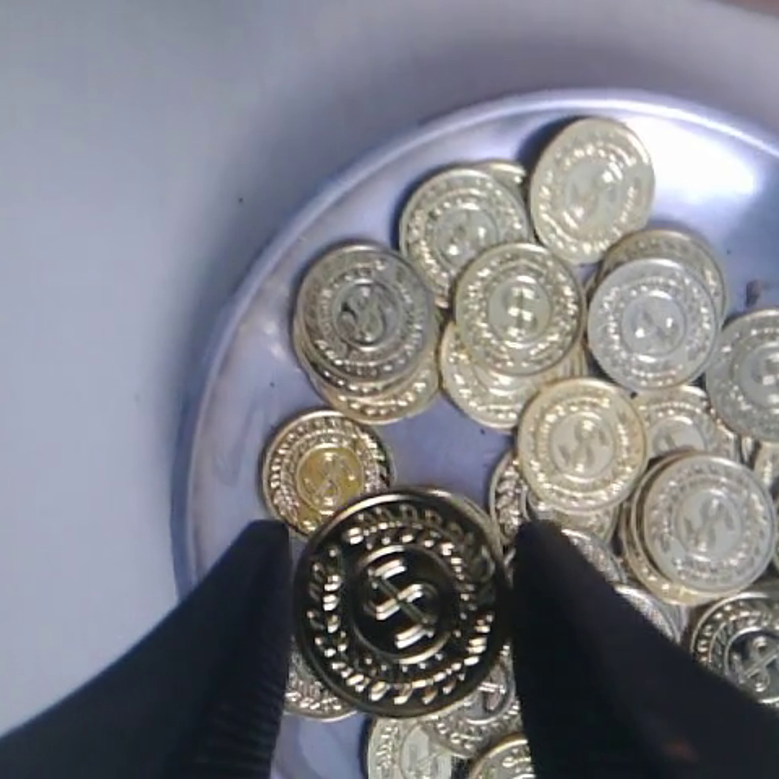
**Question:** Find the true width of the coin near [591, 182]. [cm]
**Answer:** For the coin near [591, 182], the width is 3.3 cm.

